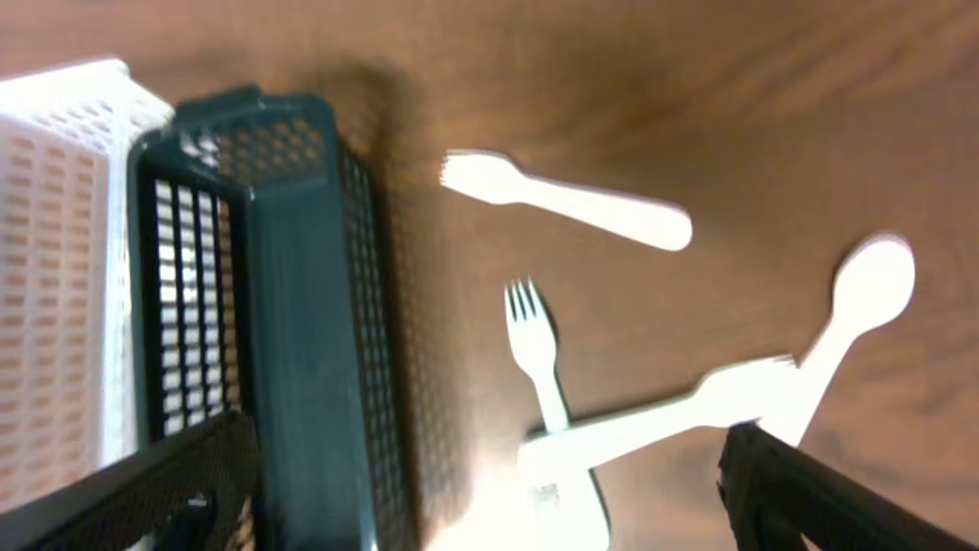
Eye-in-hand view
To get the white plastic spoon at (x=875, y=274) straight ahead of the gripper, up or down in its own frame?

down

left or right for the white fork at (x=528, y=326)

right

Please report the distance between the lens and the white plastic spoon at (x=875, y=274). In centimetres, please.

26.8

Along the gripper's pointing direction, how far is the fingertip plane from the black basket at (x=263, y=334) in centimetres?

22.1

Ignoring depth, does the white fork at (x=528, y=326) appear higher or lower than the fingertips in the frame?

higher

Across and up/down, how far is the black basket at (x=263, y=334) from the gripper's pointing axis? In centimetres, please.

left 15.4, down 10.9

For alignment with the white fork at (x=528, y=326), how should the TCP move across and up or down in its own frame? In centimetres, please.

right 2.6, down 8.7

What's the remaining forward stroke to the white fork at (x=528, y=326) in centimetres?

19.6

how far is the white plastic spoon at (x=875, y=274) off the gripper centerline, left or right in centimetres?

right 21.2

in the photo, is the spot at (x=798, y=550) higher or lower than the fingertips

lower

